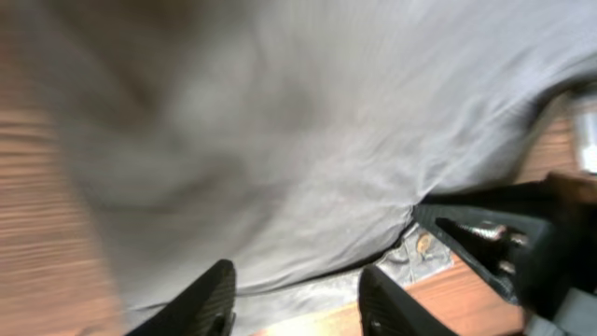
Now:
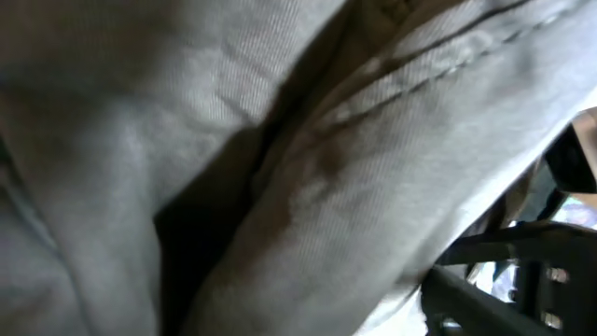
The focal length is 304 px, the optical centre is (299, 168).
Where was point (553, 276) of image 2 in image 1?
out of view
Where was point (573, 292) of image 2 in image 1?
out of view
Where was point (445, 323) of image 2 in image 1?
on the gripper
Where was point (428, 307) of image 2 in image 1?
on the gripper
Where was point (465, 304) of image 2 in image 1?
on the gripper
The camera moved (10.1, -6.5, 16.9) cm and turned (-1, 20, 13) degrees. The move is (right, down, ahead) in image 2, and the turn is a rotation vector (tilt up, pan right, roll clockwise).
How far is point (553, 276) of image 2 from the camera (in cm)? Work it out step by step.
Same point in image 1: out of view, so can't triangulate
Depth by eye: about 14.3 cm
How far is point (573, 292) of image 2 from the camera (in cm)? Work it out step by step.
Same point in image 1: out of view, so can't triangulate
Depth by eye: about 13.6 cm
